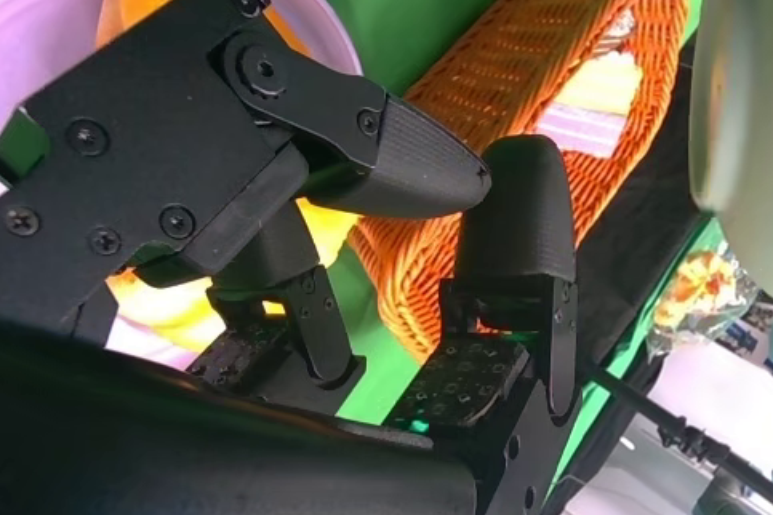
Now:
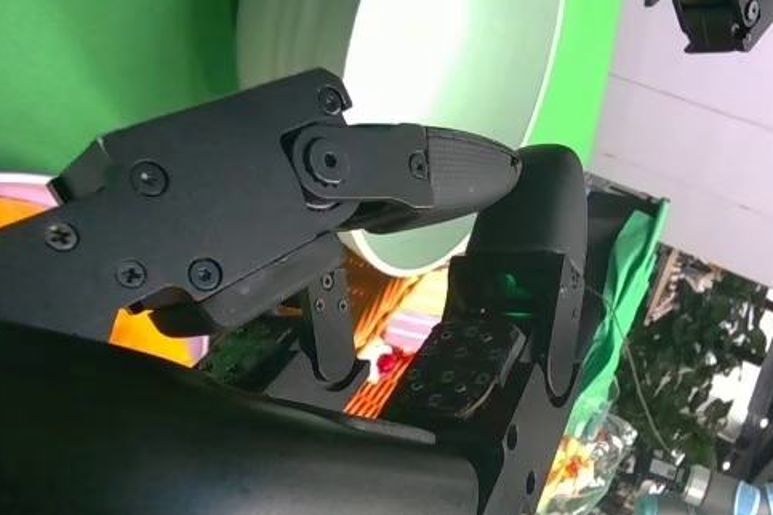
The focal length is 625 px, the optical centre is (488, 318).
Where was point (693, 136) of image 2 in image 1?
out of view
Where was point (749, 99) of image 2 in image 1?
out of view
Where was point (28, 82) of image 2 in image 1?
out of view
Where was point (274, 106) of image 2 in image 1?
on the gripper
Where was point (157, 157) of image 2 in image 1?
on the gripper
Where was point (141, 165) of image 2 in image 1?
on the gripper
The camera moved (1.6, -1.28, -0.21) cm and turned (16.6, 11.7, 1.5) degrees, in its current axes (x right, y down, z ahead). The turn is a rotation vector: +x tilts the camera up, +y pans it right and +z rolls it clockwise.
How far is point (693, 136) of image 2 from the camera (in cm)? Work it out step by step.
In image 1: out of view, so can't triangulate
Depth ≈ 248.4 cm
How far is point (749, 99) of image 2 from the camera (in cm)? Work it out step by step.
In image 1: out of view, so can't triangulate
Depth ≈ 228.1 cm
